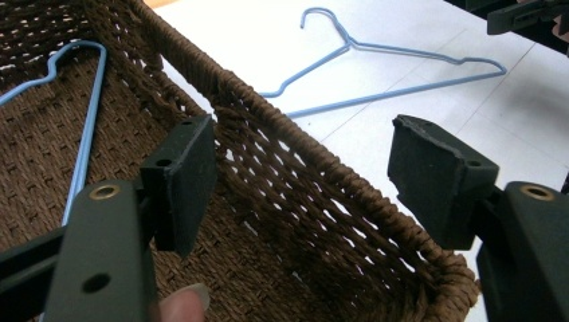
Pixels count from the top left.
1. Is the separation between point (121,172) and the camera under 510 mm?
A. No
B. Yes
B
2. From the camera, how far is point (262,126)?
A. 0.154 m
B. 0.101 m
A
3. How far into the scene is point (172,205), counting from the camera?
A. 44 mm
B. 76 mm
B
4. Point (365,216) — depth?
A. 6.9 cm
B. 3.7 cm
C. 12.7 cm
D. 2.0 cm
C
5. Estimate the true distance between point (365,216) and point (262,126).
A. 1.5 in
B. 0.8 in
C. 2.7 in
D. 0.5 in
C
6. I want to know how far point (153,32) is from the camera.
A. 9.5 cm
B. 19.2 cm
B
